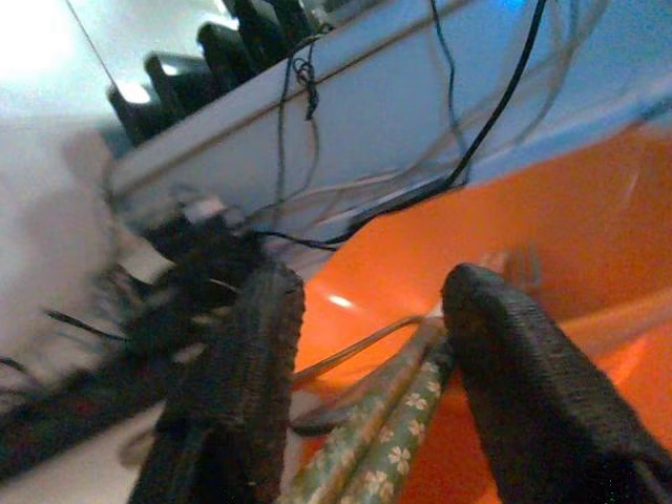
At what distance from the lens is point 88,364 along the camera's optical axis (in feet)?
1.20

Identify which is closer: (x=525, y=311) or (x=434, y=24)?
(x=525, y=311)

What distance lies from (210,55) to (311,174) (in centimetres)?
22.9

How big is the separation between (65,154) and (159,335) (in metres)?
0.43

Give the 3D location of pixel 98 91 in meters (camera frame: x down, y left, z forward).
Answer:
(-0.268, 0.409, 0.705)

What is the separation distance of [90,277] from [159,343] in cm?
32.1

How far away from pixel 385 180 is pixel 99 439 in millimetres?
390

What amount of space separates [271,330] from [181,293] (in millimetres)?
328

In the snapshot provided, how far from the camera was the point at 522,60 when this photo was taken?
1.270 feet

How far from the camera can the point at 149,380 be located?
0.34m

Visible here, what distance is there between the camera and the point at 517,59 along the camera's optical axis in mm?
430

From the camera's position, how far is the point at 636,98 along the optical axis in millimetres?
429

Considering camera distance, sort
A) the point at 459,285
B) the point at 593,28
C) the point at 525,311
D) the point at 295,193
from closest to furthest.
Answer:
the point at 525,311, the point at 459,285, the point at 593,28, the point at 295,193

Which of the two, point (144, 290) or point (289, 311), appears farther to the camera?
point (144, 290)

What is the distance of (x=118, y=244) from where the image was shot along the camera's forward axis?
0.61 meters

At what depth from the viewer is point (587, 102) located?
1.454 ft

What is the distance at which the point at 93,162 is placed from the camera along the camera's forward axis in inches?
25.60

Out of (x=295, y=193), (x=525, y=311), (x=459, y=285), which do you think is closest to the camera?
(x=525, y=311)

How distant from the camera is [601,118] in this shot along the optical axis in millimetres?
441

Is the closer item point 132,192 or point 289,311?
point 289,311

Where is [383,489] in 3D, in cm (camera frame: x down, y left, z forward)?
(3.9, -0.7, 6.9)

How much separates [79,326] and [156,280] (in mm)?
131

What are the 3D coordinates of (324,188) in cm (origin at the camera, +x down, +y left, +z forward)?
(-8.1, 2.1, 54.9)
